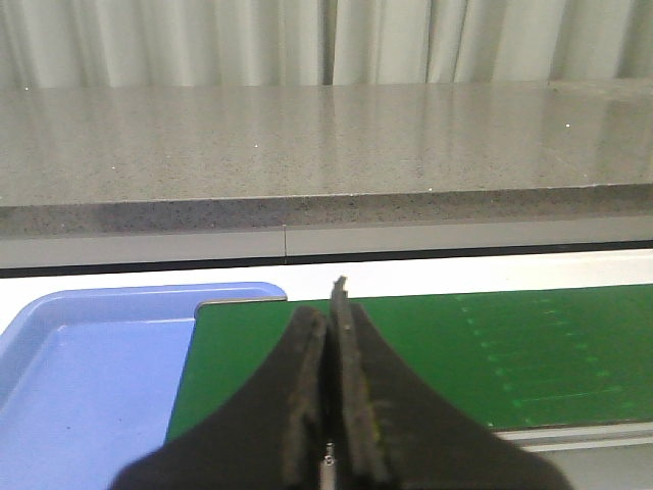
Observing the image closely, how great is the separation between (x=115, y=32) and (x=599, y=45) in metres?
1.122

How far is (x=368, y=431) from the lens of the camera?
0.068m

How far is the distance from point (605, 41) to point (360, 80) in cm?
58.9

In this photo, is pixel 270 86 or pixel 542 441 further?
pixel 270 86

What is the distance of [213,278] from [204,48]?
73.4 cm

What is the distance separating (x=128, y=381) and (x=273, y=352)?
1.329 ft

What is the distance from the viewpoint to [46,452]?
0.381 metres

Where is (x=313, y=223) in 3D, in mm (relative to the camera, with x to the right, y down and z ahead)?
(-17, 1, 605)

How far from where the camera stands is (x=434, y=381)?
0.356 metres

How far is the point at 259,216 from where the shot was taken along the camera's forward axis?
59.5 cm

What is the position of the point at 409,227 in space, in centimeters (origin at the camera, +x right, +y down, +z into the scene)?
(10.2, 0.6, 61.8)

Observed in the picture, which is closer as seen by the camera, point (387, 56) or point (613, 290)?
point (613, 290)

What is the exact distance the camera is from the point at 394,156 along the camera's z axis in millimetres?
713

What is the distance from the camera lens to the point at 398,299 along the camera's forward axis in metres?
0.442

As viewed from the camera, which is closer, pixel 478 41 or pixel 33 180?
pixel 33 180

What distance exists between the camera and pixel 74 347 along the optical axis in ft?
1.596

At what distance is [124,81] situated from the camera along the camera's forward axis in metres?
1.155

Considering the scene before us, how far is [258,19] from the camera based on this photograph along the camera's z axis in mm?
1112

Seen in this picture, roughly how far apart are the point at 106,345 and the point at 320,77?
2.843 feet

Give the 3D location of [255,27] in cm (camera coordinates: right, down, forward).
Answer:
(-15.9, -43.2, 111.4)

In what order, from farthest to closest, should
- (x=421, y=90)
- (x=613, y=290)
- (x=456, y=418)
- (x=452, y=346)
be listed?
(x=421, y=90)
(x=613, y=290)
(x=452, y=346)
(x=456, y=418)

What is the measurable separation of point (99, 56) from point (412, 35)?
70.8 cm

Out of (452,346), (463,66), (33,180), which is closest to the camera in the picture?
(452,346)
